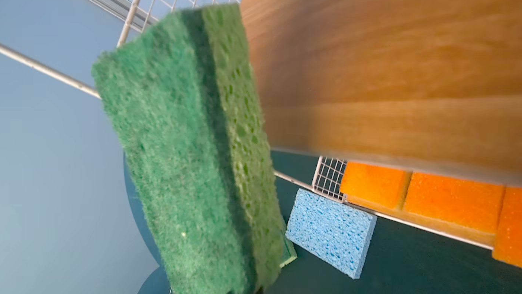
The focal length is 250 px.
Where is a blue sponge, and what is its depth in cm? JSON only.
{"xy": [331, 229], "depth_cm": 33.7}
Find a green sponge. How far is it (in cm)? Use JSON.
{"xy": [175, 81], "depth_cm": 6.8}
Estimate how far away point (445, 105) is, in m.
0.070
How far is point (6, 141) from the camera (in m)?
0.506
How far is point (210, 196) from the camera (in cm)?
7.6
